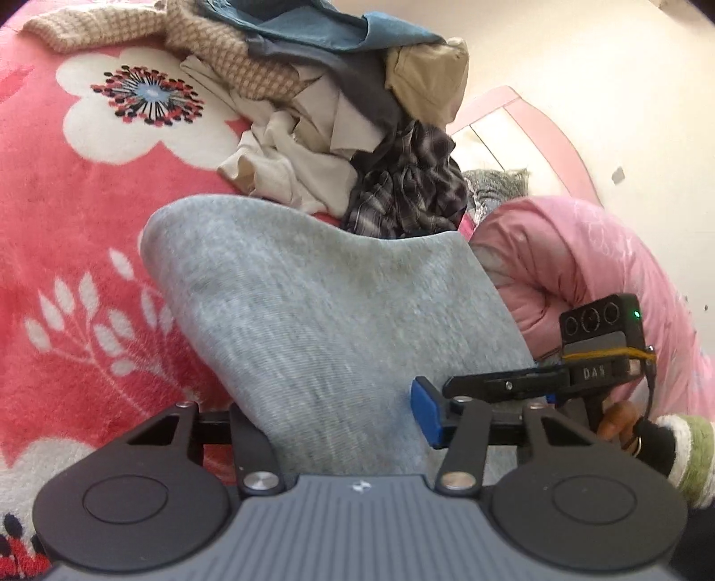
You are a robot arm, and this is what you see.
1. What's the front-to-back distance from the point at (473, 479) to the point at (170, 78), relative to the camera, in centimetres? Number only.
20.8
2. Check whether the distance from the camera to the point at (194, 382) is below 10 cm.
No.
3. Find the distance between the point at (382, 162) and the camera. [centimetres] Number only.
41.9
